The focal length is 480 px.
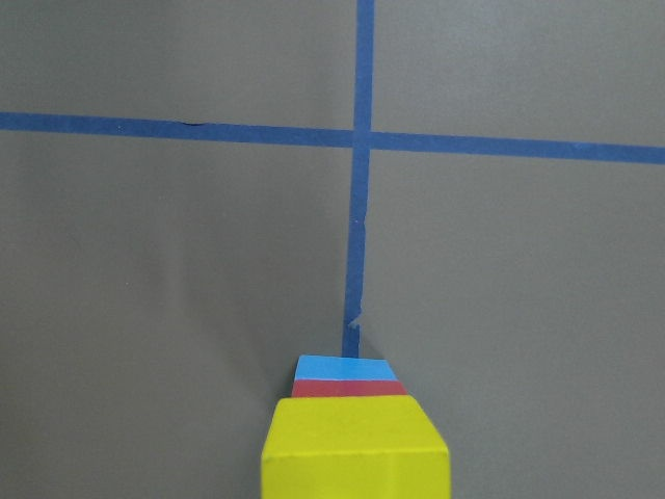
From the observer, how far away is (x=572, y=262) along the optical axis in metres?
0.278

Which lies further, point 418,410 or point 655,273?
point 655,273

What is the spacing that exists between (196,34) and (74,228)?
0.128 meters

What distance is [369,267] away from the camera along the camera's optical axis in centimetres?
27.5

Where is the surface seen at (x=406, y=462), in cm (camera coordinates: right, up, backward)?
(2.2, -6.1, -14.0)

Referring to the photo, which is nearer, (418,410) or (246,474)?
(418,410)

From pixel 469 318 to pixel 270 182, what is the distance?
137mm

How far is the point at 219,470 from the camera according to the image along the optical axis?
27.4 centimetres

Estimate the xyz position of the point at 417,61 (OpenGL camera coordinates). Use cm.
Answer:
(4.8, 10.8, -27.4)

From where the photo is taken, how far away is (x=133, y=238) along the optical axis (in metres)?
0.271

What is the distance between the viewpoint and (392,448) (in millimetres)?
142

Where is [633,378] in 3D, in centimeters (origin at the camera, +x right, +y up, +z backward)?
(17.5, -7.4, -27.9)

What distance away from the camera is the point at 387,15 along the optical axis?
273 millimetres

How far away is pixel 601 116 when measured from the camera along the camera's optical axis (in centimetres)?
27.7

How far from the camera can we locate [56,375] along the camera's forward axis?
27.1 centimetres

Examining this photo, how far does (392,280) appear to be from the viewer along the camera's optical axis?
0.275 meters

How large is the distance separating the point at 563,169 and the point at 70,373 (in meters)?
0.303

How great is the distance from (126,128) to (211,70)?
0.190 ft

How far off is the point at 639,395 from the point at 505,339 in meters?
0.086

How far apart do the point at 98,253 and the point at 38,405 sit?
93 millimetres
